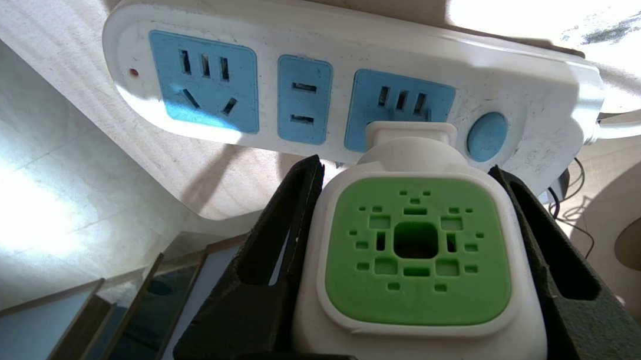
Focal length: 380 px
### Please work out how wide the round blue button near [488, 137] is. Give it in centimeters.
roughly 1.5 centimeters

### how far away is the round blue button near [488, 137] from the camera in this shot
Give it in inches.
5.9 inches.

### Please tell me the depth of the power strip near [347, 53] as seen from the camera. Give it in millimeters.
Somewhere near 132 millimeters.

